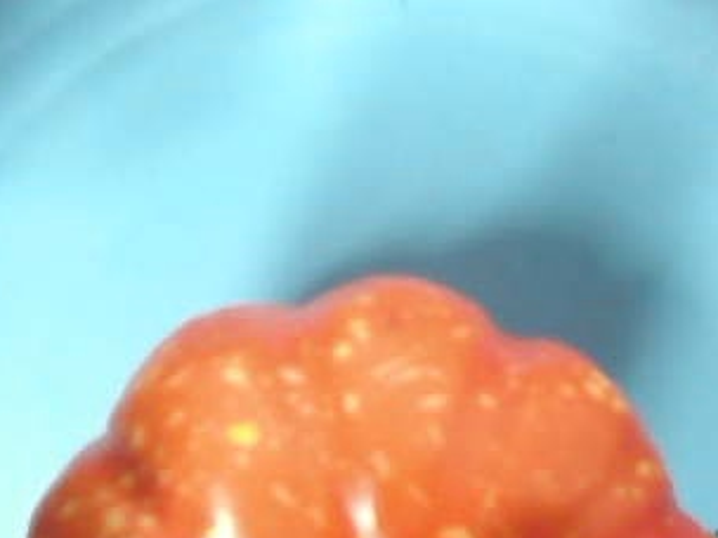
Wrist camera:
What depth would a depth sensor at the camera report for the blue plate located at (374, 95)? [cm]
Answer: 16.6 centimeters.
Estimate the distance between the camera and point (501, 215). [cm]
Answer: 16.4 centimeters.
Find the depth of point (697, 345). [cm]
Answer: 16.1 centimeters.
Please give distance of the blue plate located at (374, 95) from point (225, 517). [cm]
Answer: 8.9 centimeters.
What depth would a depth sensor at the camera report for point (225, 517)? [cm]
Answer: 9.2 centimeters.
From where the camera is, is point (131, 449) the more distant one compared to point (64, 345)?
Answer: No.
What's the distance from my viewpoint to point (603, 449)? [cm]
Answer: 10.0 centimeters.
